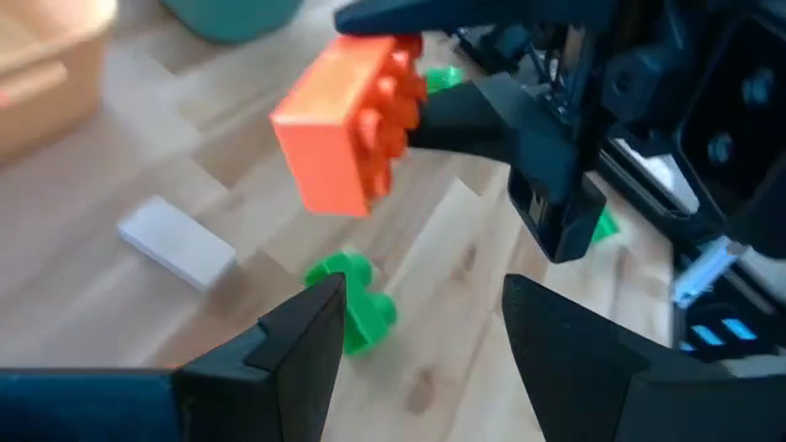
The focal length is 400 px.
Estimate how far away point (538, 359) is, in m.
0.086
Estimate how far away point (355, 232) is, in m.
0.314
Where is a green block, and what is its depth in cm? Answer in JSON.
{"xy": [372, 314], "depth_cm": 25.5}
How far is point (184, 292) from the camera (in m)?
0.236
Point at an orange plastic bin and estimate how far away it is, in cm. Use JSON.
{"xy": [55, 100], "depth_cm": 21.1}
